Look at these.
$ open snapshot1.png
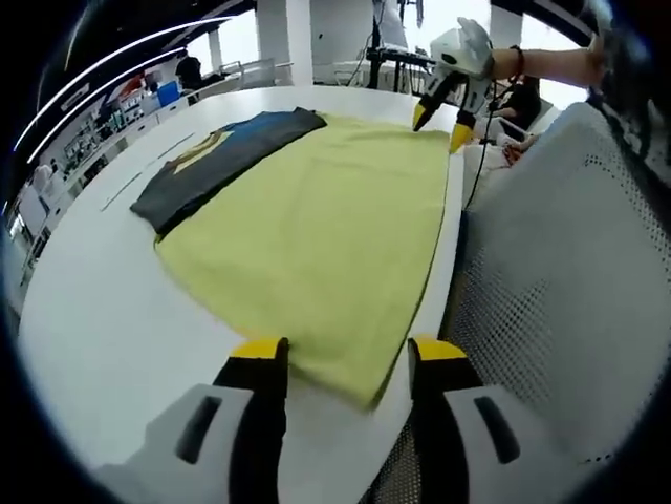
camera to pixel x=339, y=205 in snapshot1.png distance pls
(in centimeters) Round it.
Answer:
~20cm
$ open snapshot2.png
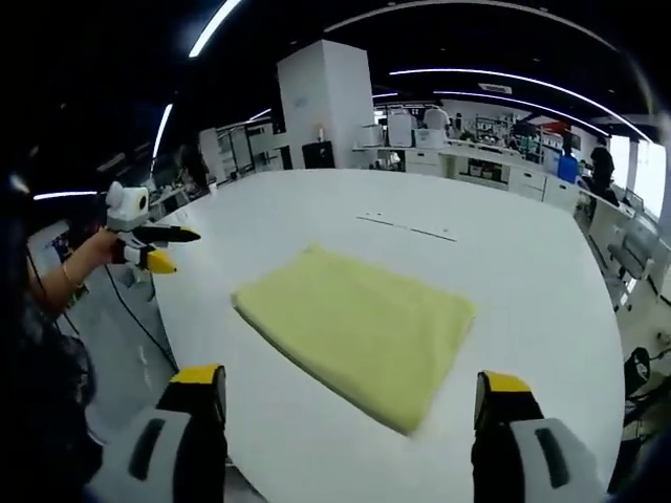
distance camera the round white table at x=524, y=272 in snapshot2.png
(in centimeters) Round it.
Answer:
~35cm
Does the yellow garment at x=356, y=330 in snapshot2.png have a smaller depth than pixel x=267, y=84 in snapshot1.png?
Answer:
yes
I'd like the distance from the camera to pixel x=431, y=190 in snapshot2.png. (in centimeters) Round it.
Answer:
~80cm
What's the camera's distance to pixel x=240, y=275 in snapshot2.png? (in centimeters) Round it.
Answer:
~45cm
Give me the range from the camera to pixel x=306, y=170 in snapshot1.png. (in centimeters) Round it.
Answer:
~24cm
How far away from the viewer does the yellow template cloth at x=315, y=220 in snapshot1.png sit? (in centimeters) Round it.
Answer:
~18cm
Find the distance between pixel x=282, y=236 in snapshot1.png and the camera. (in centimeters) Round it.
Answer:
~17cm
